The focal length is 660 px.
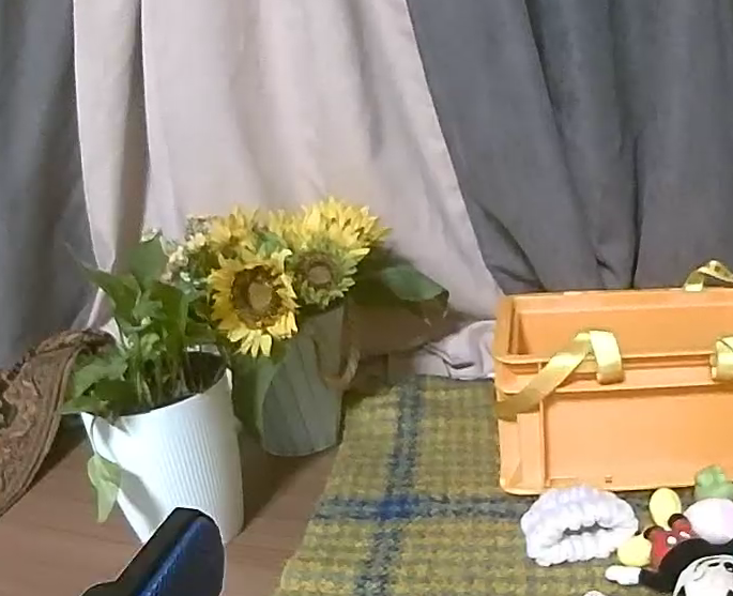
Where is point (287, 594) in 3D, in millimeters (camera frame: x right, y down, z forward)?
(-70, 230, 480)

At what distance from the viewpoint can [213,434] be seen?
1.778 ft

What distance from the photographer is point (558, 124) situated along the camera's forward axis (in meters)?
0.69

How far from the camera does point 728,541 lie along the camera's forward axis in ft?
1.32

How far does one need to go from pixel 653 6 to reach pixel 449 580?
59.7cm

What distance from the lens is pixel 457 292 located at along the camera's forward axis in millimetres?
833

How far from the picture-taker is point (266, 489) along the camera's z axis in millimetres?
655

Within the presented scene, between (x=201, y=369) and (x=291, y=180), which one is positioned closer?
(x=201, y=369)

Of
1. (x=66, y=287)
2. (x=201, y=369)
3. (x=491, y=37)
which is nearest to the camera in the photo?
(x=201, y=369)

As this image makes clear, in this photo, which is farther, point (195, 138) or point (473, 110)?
point (195, 138)

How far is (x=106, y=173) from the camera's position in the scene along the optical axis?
84.3cm

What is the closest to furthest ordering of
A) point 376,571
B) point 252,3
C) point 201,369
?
1. point 376,571
2. point 201,369
3. point 252,3

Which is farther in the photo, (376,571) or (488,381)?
(488,381)

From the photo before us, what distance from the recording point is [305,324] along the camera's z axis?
0.66 meters

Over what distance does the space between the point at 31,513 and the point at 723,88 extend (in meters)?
0.90

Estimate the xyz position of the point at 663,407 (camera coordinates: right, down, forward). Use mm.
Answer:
(253, 94, 517)

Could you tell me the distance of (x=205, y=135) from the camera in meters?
0.77

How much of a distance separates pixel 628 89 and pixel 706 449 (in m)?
0.40

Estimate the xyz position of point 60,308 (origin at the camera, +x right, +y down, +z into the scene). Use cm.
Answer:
(-48.5, 1.2, 95.6)

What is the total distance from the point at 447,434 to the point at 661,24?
19.74 inches

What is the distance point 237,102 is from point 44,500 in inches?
20.40

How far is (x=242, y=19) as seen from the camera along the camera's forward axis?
744mm

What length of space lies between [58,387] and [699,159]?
0.83 metres
